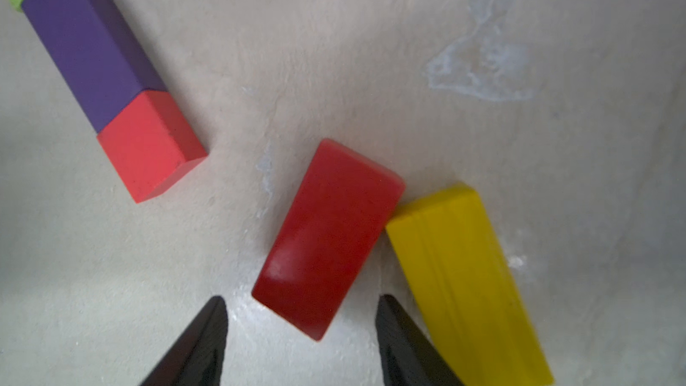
What vertical correction in the tool frame aligns the tool tip with the yellow block at <467, 288> in inches? Answer: 0.5 inches up in the wrist view.
am I lined up on the dark red block at <329, 237> to within 1.6 inches Answer: Yes
Is the dark red block at <329, 237> beyond where the jaws end up after a 0.97 inches advance along their pointing direction? Answer: No
From the wrist camera, does the yellow block at <467, 288> show up left or right of the gripper? Answer: Right, that's it.
